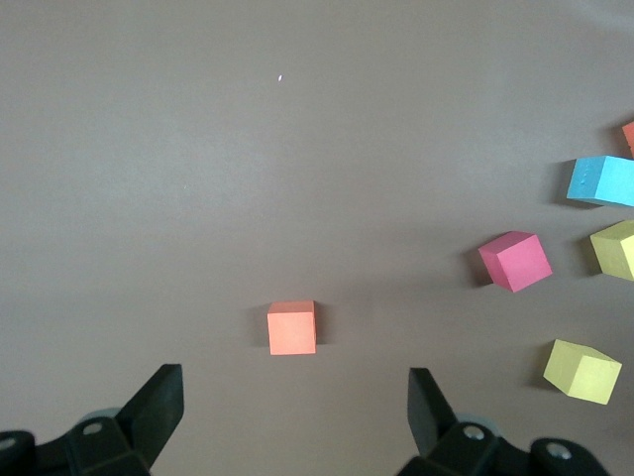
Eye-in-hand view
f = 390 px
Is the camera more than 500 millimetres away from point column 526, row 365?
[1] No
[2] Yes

[2]

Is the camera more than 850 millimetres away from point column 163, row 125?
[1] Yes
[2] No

[2]

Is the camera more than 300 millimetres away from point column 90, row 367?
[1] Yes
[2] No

[1]

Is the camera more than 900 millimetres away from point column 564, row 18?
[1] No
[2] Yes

[1]

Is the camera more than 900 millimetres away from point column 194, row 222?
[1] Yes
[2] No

[2]

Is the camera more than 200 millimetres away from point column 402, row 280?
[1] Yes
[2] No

[1]

